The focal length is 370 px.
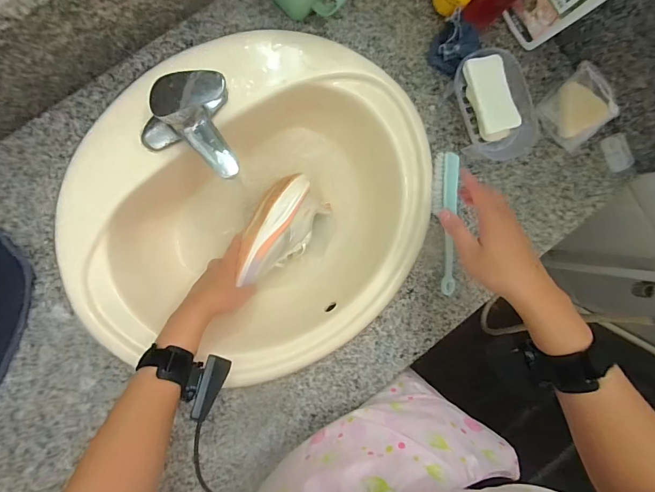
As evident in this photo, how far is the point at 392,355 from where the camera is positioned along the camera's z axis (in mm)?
558

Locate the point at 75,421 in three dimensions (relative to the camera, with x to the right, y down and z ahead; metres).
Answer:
(-0.338, 0.233, 0.489)

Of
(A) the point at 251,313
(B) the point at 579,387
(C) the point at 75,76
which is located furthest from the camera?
(A) the point at 251,313

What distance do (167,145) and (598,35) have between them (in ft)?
2.027

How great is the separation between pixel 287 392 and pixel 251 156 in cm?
37.2

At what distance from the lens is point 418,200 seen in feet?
1.788

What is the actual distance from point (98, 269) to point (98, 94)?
0.233 meters

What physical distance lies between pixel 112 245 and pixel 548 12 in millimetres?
668

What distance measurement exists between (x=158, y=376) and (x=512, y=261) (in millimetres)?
373

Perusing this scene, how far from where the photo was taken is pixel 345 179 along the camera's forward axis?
609 millimetres

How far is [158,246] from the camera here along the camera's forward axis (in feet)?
1.830

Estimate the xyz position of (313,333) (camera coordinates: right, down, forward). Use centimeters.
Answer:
(-2.1, 13.1, 55.2)

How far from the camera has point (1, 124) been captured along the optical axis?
1.446 ft

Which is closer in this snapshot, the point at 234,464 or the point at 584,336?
the point at 584,336

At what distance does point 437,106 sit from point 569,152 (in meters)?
0.225

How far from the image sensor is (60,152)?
473 mm

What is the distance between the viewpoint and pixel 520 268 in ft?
1.181

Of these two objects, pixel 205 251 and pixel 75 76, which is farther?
pixel 205 251

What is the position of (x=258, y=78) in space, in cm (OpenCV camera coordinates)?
(-9.5, -23.2, 50.0)

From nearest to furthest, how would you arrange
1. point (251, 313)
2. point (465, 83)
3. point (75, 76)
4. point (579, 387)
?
point (579, 387) < point (75, 76) < point (465, 83) < point (251, 313)

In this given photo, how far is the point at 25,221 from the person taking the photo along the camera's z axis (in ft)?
1.539

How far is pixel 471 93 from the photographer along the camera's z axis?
512 mm

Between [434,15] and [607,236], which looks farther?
[607,236]
